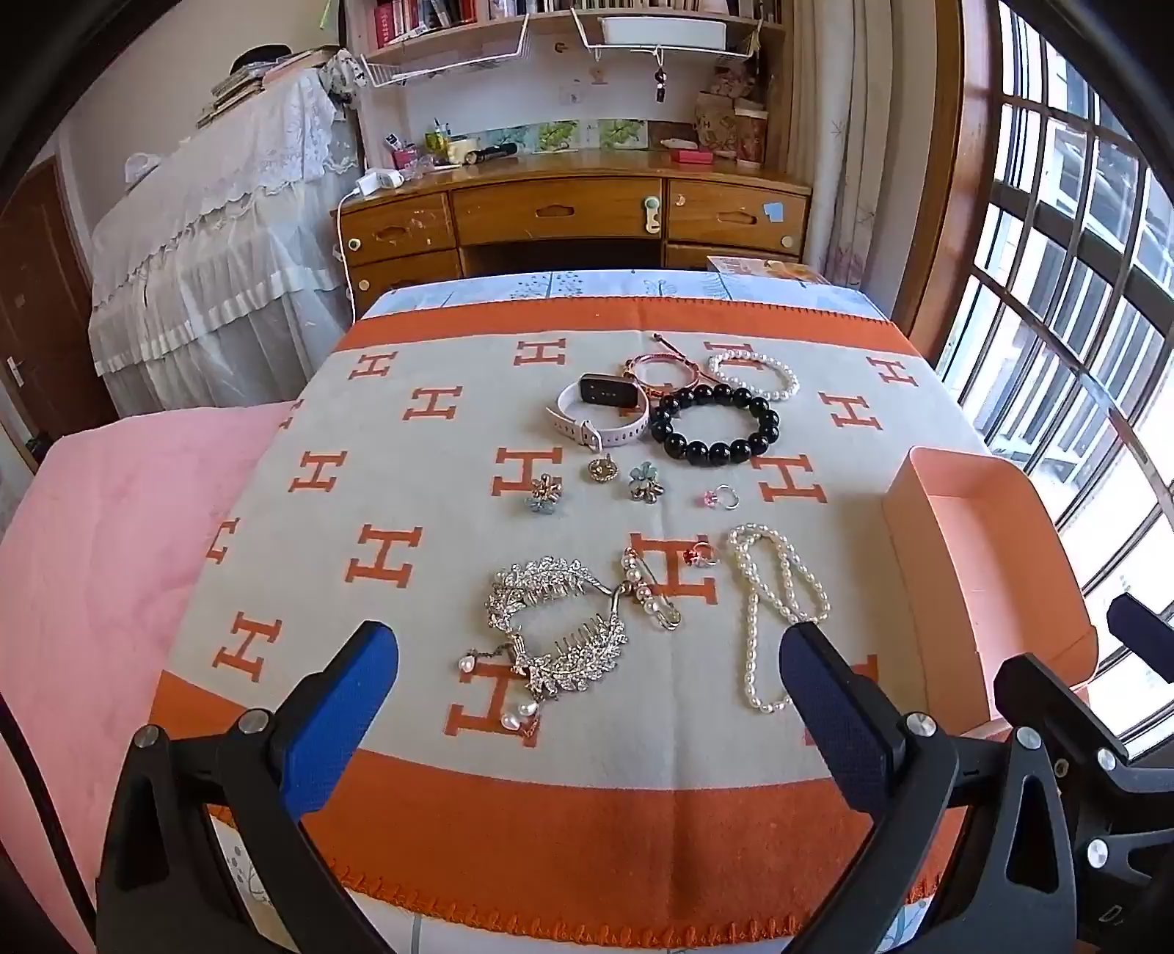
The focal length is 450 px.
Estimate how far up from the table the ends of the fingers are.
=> 90 millimeters
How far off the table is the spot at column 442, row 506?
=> 0 millimeters
